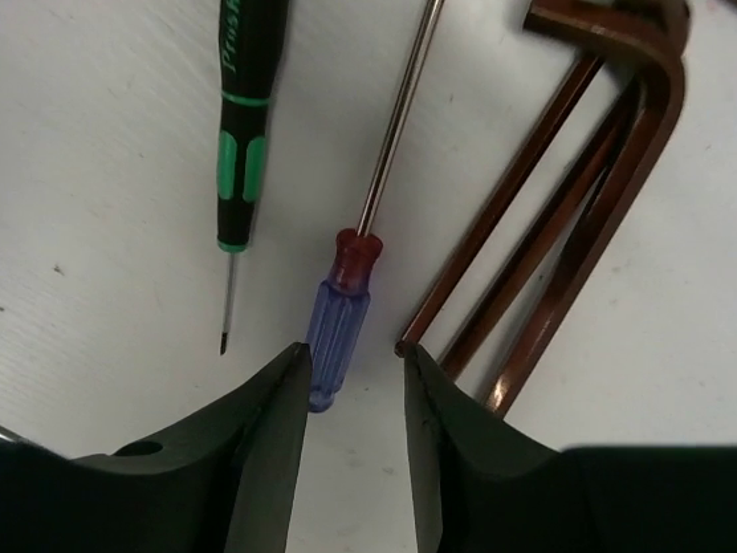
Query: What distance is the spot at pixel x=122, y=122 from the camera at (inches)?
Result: Approximately 6.1 inches
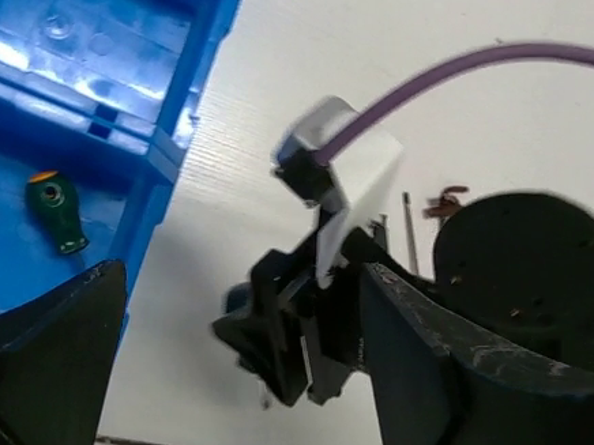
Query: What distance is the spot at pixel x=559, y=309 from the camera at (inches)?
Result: Approximately 6.7 inches
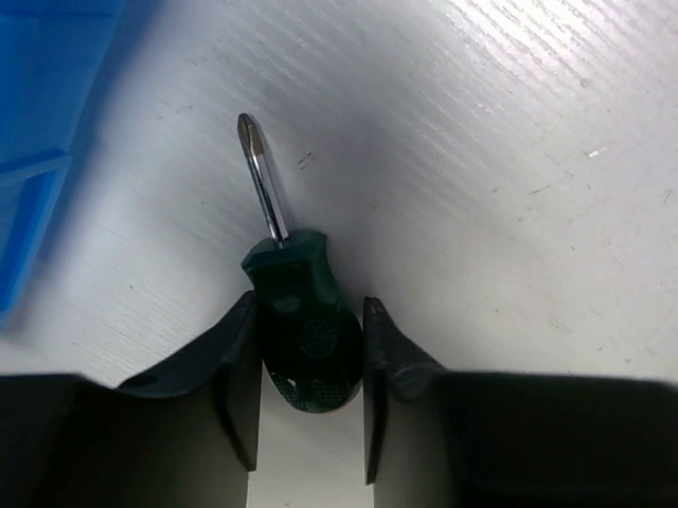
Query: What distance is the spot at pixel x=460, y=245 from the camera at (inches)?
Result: Approximately 5.3 inches
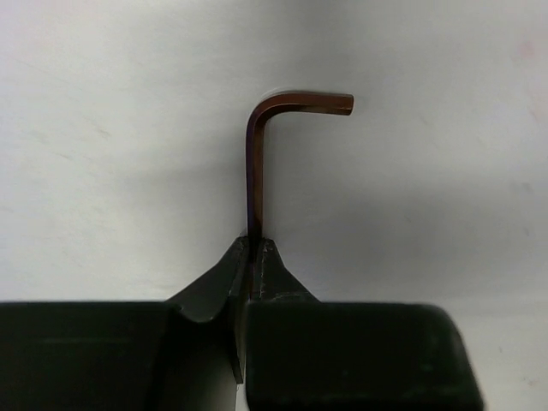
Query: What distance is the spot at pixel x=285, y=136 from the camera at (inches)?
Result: Approximately 4.7 inches
